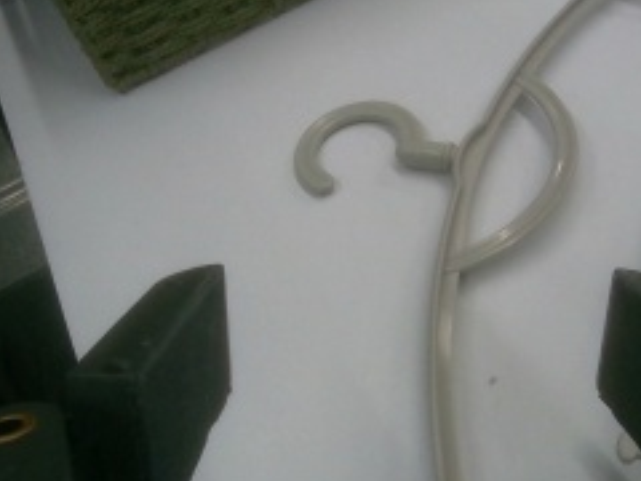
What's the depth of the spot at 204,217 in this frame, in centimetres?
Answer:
Around 28.6 cm.
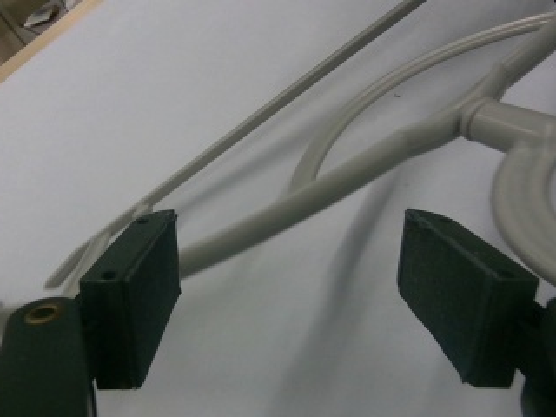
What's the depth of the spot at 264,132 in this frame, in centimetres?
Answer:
Around 22.6 cm.
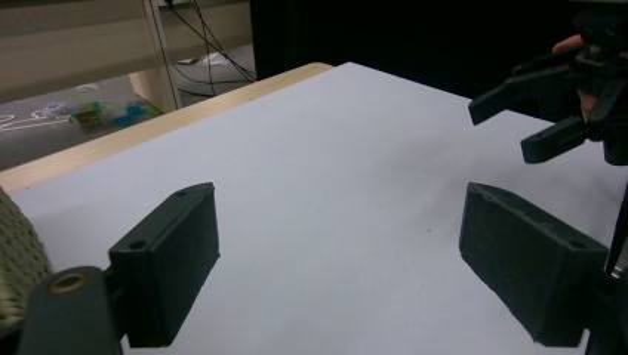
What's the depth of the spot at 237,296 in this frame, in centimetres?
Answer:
Around 25.8 cm.
